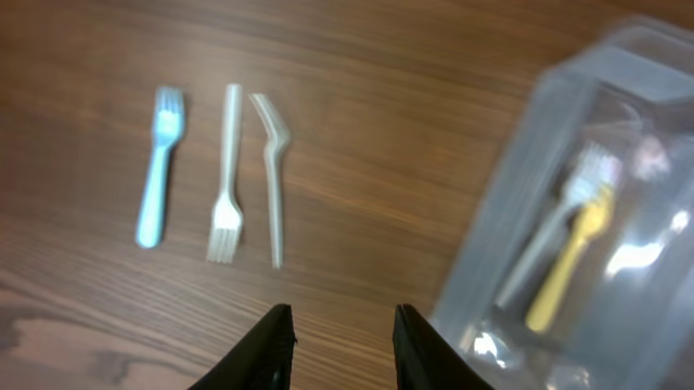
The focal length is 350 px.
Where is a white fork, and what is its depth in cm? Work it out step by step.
Pixel: (228, 217)
Edges: (222, 261), (241, 92)
Size in pixels = √((241 − 222)² + (261 − 92)²) = 170 px
Real size ≈ 16.7 cm
Distance = focal length × real size ÷ size in pixels = 350 × 16.7 ÷ 170 = 34.4 cm
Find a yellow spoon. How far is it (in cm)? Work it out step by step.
Pixel: (593, 217)
Edges: (529, 328), (611, 188)
Size in pixels = √((611 − 529)² + (328 − 188)²) = 162 px
Real size ≈ 15.8 cm
Distance = focal length × real size ÷ size in pixels = 350 × 15.8 ÷ 162 = 34.1 cm
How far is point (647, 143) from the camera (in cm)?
32.2
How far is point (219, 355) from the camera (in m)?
0.37
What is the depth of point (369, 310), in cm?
35.9
